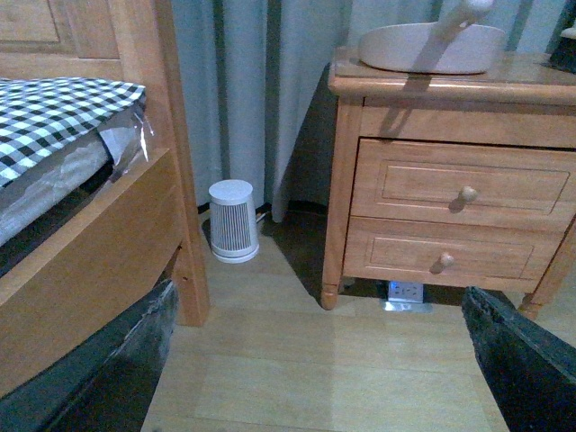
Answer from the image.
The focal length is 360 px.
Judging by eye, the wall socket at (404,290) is 0.83 metres from the camera.
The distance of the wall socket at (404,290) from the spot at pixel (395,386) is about 0.23 metres.
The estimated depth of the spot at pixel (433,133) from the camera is 0.57 metres.
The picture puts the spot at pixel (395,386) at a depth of 0.66 metres.
